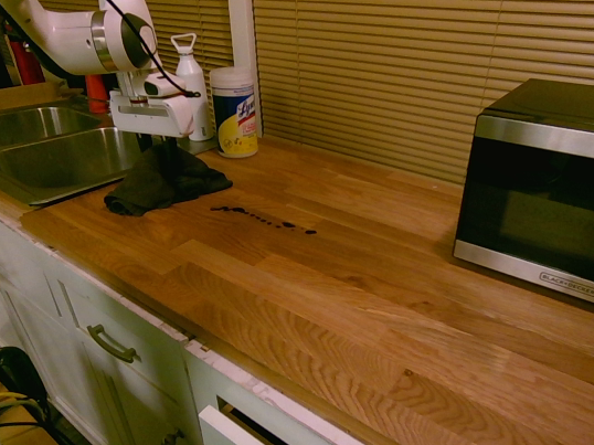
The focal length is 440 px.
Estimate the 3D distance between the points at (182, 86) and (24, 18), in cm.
26.4
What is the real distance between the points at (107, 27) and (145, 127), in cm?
21.8
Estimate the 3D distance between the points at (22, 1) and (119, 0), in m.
0.196
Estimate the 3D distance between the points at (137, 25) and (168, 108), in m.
0.146
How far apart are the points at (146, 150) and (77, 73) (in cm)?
21.0
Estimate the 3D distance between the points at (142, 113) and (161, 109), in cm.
5.7
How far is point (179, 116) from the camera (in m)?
0.817
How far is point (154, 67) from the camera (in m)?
0.814
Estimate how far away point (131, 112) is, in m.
0.876
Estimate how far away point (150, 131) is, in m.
0.871
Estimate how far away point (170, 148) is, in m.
0.879
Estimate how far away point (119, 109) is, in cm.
89.2
